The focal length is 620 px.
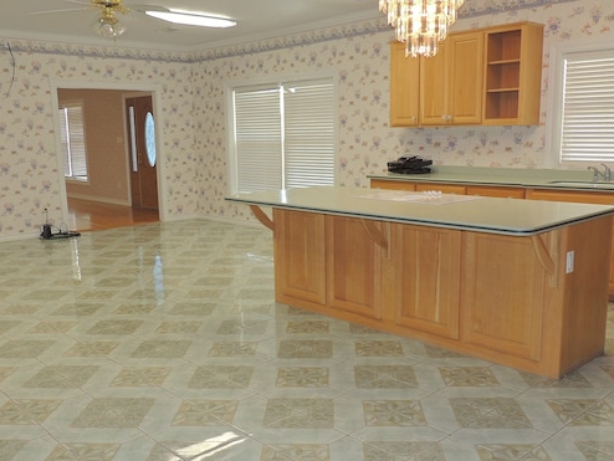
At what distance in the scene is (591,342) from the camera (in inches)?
139

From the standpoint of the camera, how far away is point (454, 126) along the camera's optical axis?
19.4 feet

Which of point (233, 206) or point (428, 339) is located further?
point (233, 206)

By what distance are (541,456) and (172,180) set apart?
7.60 m

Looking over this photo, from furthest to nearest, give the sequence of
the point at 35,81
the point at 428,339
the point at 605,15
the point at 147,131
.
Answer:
1. the point at 147,131
2. the point at 35,81
3. the point at 605,15
4. the point at 428,339

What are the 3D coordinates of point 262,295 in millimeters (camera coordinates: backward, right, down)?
(-5116, -368, 539)

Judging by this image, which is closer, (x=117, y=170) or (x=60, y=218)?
(x=60, y=218)

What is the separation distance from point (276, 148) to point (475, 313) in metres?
5.18

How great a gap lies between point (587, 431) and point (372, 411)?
0.96 meters

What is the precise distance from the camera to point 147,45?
875cm

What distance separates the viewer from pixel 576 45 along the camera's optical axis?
531 centimetres

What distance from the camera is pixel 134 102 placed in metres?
10.5

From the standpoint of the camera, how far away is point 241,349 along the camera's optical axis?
3848 mm

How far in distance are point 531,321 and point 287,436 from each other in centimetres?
153

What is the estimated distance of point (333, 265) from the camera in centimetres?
444

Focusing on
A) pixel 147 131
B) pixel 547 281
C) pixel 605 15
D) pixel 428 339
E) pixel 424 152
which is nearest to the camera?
pixel 547 281

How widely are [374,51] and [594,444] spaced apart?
16.8 feet

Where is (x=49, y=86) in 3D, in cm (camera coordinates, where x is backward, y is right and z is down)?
(-800, -334, -187)

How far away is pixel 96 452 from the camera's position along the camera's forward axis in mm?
2606

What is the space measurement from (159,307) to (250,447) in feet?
7.80

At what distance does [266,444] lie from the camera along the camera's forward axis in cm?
266

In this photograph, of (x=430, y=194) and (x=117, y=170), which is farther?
(x=117, y=170)

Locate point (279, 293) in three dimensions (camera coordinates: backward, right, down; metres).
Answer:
(-4.89, -0.22, 0.51)
